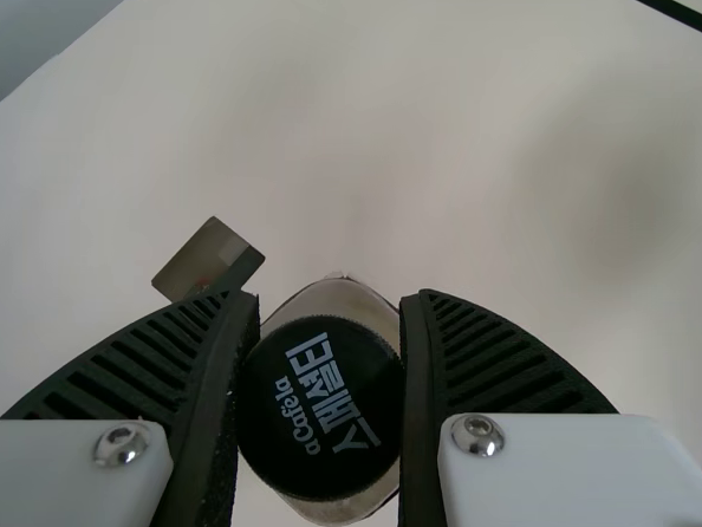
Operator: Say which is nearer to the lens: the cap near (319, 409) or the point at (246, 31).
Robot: the cap near (319, 409)
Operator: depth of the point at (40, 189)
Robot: about 338 millimetres
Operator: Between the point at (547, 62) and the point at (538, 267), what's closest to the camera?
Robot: the point at (538, 267)
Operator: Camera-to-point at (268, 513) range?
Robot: about 267 millimetres
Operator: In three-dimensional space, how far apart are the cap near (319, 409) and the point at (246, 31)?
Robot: about 363 millimetres
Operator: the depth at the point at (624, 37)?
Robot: about 358 millimetres
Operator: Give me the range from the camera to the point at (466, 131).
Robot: about 339 millimetres
